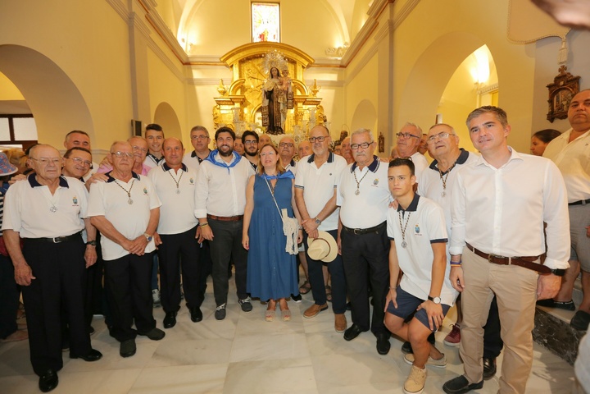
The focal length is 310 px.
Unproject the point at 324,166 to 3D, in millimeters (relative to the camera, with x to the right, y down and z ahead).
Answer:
(286, -302, 3002)

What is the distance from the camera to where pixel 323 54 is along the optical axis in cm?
1213

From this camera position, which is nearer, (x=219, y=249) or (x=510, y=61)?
(x=219, y=249)

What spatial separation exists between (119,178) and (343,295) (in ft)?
7.46

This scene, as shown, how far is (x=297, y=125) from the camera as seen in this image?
992 cm

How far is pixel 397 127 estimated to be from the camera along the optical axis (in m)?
7.25

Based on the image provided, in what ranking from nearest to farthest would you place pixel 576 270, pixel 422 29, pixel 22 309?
pixel 576 270 < pixel 22 309 < pixel 422 29

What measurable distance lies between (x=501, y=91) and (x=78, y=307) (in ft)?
17.2

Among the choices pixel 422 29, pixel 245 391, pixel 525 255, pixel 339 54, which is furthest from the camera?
pixel 339 54

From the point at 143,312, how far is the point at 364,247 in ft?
6.73

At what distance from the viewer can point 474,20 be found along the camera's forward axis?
444 cm

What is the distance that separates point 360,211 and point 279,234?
3.09ft

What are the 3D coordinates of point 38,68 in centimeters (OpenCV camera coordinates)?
(-348, -174, 415)

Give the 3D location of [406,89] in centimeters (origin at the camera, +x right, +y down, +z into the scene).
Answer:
(246, -237, 677)

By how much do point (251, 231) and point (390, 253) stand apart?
1.42 meters

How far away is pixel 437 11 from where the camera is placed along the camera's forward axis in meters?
5.34

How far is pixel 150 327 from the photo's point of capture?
2824 mm

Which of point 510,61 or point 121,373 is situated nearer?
point 121,373

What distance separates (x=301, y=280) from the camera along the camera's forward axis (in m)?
4.27

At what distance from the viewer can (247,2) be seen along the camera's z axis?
11.8 metres

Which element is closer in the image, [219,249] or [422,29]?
[219,249]

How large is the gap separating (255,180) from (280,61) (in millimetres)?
8308

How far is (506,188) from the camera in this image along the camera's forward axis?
1742 millimetres
